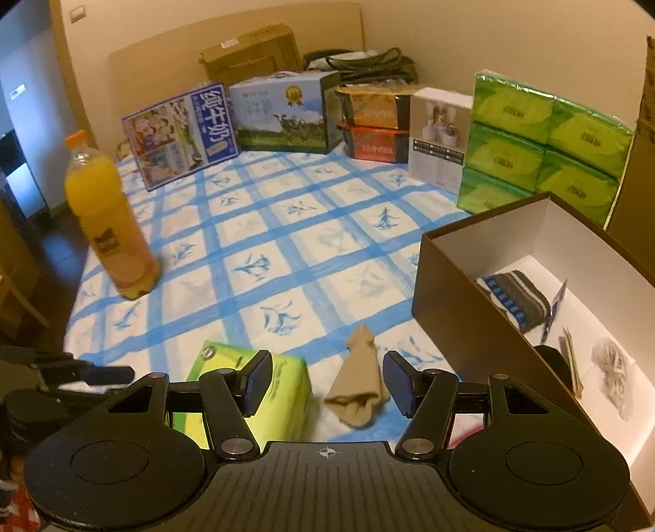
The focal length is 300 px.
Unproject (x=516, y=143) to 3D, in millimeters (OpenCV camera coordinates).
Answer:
(296, -198, 395)

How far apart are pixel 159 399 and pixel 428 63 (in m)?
1.52

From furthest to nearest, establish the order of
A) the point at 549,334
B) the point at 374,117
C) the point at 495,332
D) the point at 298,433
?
the point at 374,117, the point at 549,334, the point at 298,433, the point at 495,332

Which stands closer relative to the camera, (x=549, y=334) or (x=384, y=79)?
(x=549, y=334)

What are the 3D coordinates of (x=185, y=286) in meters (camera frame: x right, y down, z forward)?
(-0.217, 0.029, 0.440)

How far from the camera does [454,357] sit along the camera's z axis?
0.29m

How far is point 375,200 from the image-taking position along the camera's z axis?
564 mm

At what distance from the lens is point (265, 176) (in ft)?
2.27

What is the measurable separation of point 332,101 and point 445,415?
788 mm

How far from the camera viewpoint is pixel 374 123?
641mm

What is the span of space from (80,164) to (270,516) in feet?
1.53

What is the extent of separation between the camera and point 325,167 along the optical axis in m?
0.70

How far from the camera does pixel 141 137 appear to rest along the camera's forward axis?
0.65 metres

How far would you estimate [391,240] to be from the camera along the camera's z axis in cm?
47.3

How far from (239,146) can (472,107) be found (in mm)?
655

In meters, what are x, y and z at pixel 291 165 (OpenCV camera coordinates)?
(-0.086, -0.243, 0.719)

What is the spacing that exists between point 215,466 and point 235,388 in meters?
0.04

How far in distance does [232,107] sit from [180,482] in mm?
899

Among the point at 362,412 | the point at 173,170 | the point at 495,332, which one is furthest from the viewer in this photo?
the point at 173,170

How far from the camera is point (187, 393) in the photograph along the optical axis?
0.264 ft

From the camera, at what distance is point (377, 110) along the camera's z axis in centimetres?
61.5

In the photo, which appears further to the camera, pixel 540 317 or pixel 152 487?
pixel 540 317
